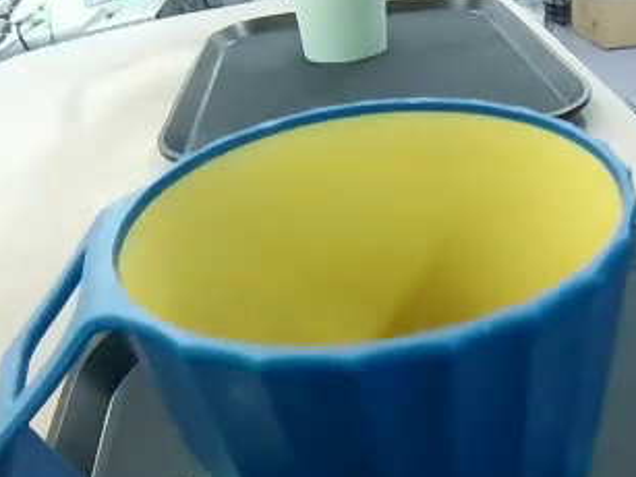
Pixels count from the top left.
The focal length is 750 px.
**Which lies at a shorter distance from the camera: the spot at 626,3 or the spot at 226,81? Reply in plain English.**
The spot at 226,81, it seems.

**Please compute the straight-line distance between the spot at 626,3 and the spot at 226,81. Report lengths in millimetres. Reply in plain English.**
Approximately 2831 millimeters.

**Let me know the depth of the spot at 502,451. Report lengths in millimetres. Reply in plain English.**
94 millimeters or so.

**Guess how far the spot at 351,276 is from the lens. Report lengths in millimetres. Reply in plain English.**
Roughly 153 millimeters from the viewpoint.

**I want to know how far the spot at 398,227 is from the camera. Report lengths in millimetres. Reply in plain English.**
It's about 150 millimeters away.

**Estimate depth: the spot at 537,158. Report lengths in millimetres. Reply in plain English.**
Maybe 127 millimeters.

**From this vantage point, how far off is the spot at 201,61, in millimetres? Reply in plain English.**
608 millimeters, roughly.

